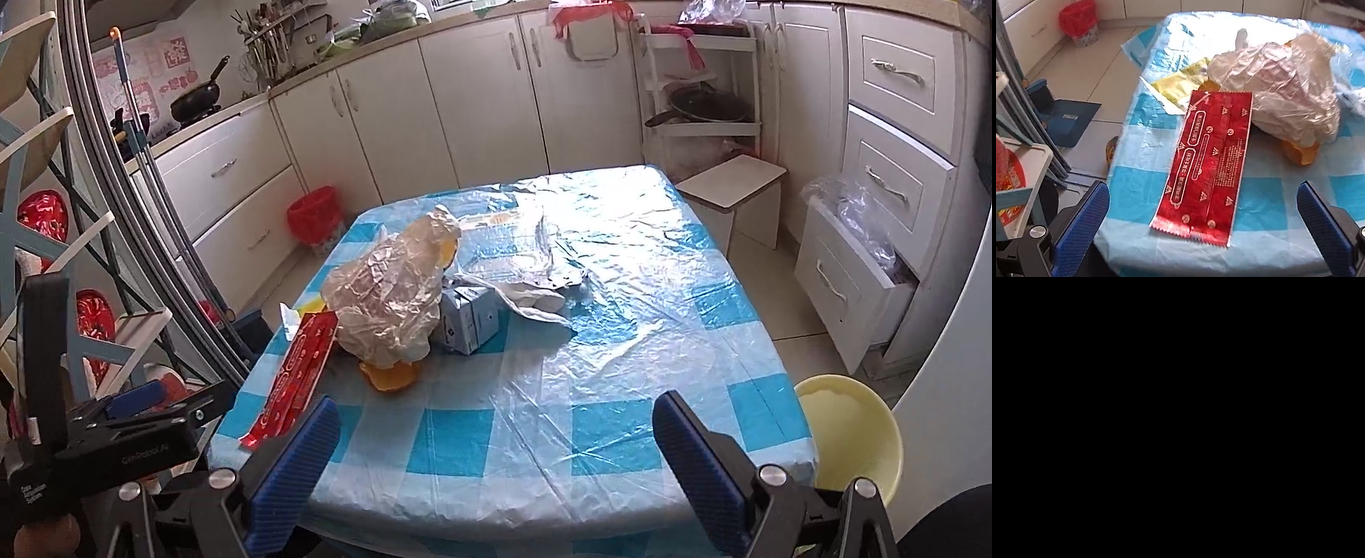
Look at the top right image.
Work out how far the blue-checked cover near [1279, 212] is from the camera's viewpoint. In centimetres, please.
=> 19.2 centimetres
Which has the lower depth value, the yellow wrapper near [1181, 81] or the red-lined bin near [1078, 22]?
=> the yellow wrapper
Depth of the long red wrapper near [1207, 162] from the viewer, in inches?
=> 8.3 inches
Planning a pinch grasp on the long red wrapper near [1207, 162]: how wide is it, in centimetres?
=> 6.5 centimetres
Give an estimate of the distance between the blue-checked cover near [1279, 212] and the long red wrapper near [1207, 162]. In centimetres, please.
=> 8.2 centimetres
